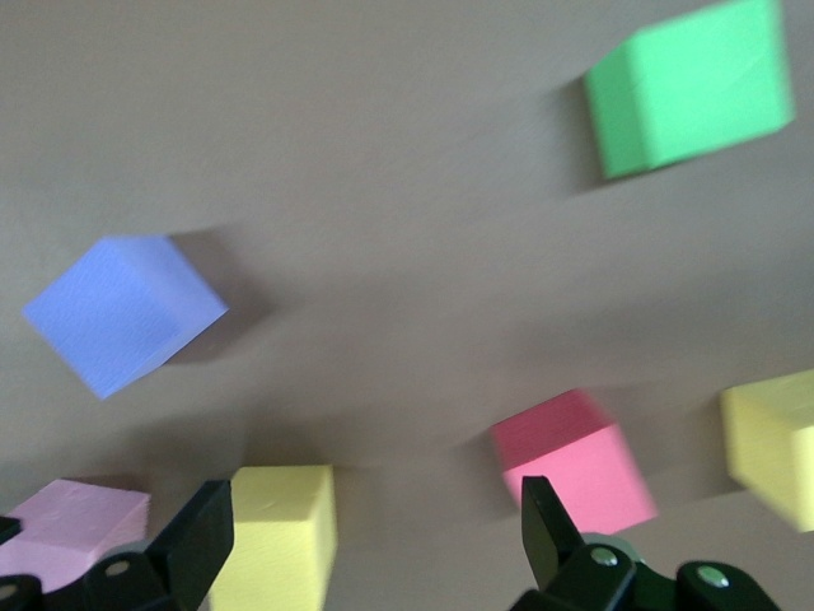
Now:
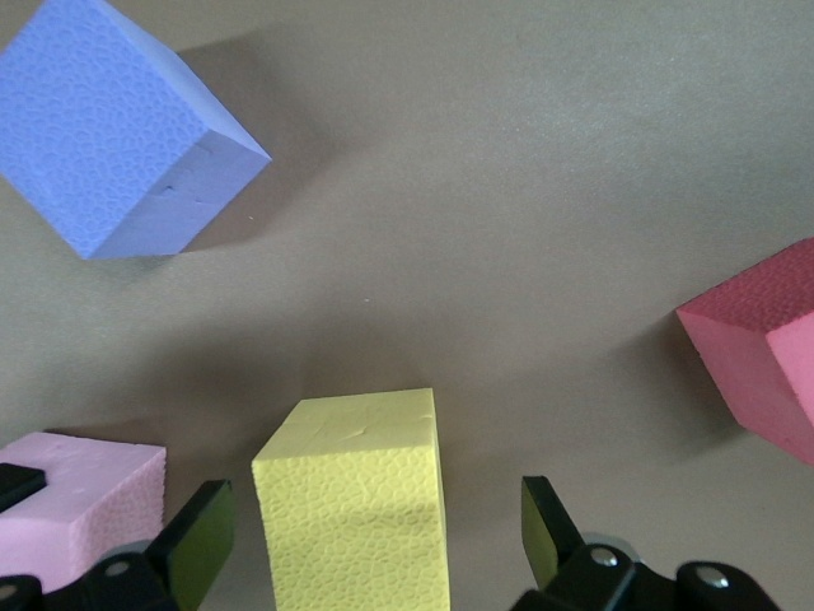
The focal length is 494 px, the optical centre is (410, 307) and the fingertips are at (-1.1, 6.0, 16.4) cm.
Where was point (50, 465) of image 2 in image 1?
[70, 506]
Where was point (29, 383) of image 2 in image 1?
[53, 446]
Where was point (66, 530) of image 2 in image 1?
[86, 559]
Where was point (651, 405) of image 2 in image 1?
[474, 485]
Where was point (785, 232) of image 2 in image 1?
[558, 385]
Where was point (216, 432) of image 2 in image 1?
[185, 483]
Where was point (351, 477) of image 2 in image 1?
[262, 536]
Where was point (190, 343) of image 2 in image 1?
[167, 426]
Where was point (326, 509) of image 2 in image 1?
[245, 554]
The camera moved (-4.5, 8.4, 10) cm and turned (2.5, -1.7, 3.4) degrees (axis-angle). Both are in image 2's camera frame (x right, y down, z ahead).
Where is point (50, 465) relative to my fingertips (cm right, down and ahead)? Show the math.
In image 1: (70, 506)
Lens distortion: small
Corrected for the turn = (70, 506) rotated by (-2.5, 1.7, -3.4) degrees = (98, 547)
Parallax in y = 547 - 465 = 82 px
Pixels from centre = 547 - 307 = 240 px
Depth = (focal length * move down - pixels from centre * move ahead) / parallax = (494 * 8.4 - 240 * 10) / 82 = (4149.6 - 2400) / 82 = 1749.6 / 82 = 21.3 cm
Right of the camera ≈ -15.7 cm
Down from the camera ≈ 6.9 cm
Offset = (right, down, depth) - fingertips = (-15.7, 6.9, 21.3) - (-1.1, 6.0, 16.4) = (-14.6, 0.9, 4.9) cm
Between the fingers? no
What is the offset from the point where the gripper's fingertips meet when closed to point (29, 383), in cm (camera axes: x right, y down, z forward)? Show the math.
In image 1: (53, 446)
Lens distortion: small
Corrected for the turn = (53, 446) rotated by (-2.5, 1.7, -3.4) degrees = (79, 487)
Parallax in y = 487 - 383 = 104 px
Pixels from centre = 487 - 307 = 180 px
Depth = (focal length * move down - pixels from centre * move ahead) / parallax = (494 * 8.4 - 180 * 10) / 104 = (4149.6 - 1800) / 104 = 2349.6 / 104 = 22.6 cm
Right of the camera ≈ -17.6 cm
Down from the camera ≈ 3.5 cm
Offset = (right, down, depth) - fingertips = (-17.6, 3.5, 22.6) - (-1.1, 6.0, 16.4) = (-16.5, -2.5, 6.2) cm
Between the fingers? no
